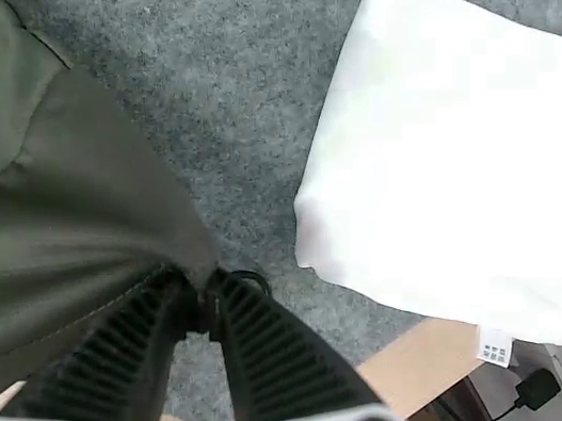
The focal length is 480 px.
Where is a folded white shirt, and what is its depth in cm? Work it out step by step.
Pixel: (445, 145)
Edge pixels: (420, 313), (509, 20)
Size in the image = sqrt((509 - 420)^2 + (313 - 20)^2) = 306 px
Physical size ≈ 14.7 cm
Distance = focal length * physical size / size in the image = 480 * 14.7 / 306 = 23.1 cm
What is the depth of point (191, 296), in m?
0.124
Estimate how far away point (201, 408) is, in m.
0.226
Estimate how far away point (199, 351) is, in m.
0.226
